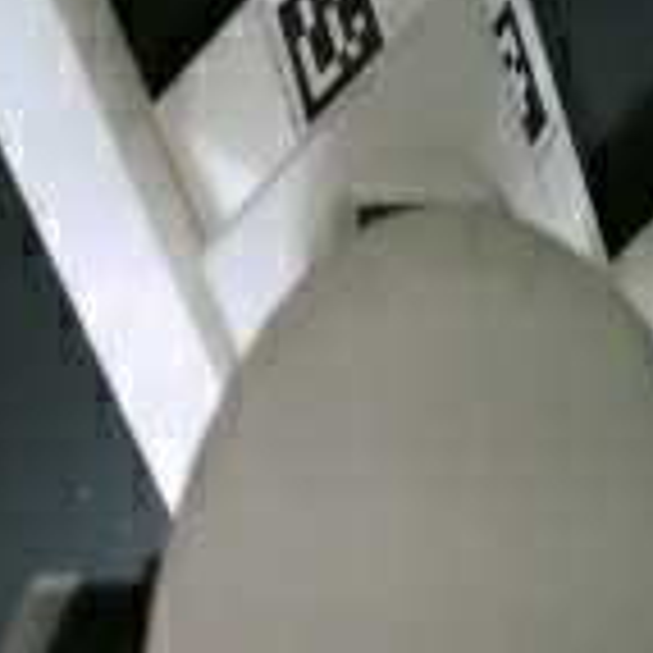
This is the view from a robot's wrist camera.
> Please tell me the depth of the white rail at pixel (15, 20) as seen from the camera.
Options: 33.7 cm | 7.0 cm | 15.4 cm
15.4 cm
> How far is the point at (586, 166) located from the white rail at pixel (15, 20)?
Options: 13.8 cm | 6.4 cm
13.8 cm
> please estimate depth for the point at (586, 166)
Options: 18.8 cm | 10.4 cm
18.8 cm
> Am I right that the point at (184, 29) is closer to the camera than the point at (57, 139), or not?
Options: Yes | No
No
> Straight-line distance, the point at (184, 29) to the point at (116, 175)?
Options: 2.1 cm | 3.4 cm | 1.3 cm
3.4 cm
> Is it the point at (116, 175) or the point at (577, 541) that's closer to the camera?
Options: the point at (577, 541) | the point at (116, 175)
the point at (577, 541)
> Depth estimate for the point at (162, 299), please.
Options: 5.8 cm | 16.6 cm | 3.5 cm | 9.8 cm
16.6 cm
